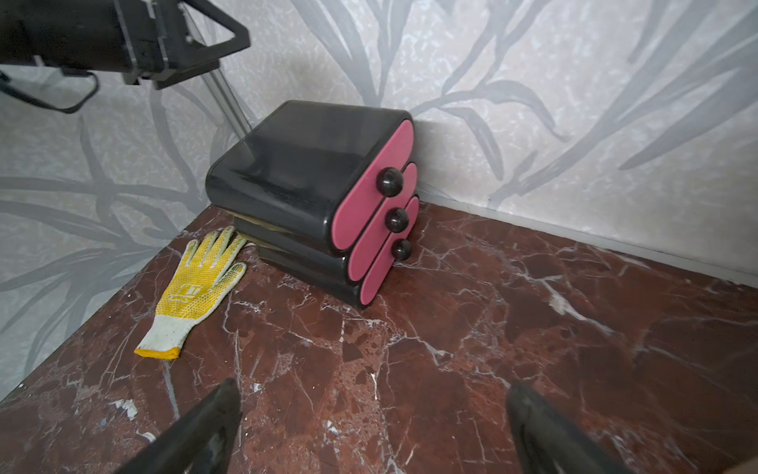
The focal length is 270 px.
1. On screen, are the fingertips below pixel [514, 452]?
no
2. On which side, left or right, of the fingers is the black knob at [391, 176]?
right
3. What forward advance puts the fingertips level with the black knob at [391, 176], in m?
0.226 meters
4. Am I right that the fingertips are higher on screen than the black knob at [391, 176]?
no
